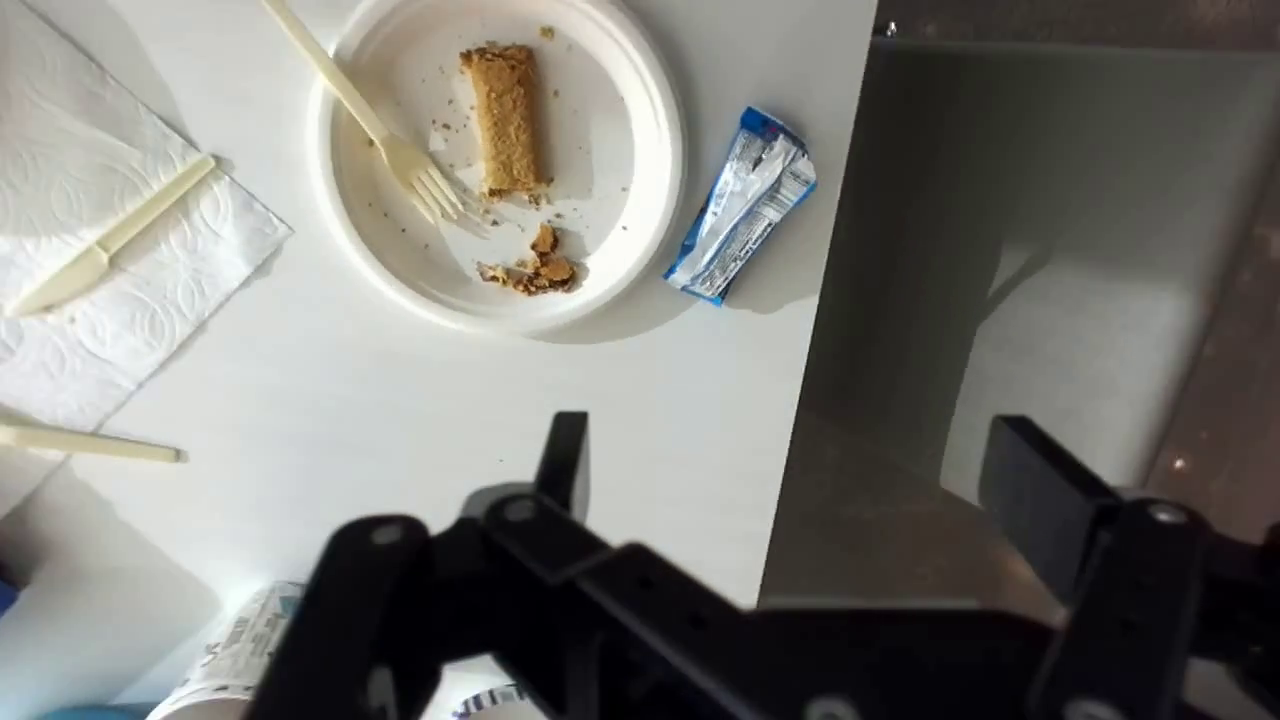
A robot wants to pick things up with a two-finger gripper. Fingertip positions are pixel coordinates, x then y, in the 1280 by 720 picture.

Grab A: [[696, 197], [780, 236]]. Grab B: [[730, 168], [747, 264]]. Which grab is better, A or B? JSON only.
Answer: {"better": "A", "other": "finger_hits_object"}

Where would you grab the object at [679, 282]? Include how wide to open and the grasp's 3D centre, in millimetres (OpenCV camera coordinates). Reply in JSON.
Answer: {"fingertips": [[698, 178], [797, 235]], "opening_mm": 78, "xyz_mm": [66, -99, 468]}

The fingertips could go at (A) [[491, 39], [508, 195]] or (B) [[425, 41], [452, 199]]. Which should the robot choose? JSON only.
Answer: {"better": "A", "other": "misses"}

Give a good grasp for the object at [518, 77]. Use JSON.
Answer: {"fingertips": [[460, 124], [555, 113]]}

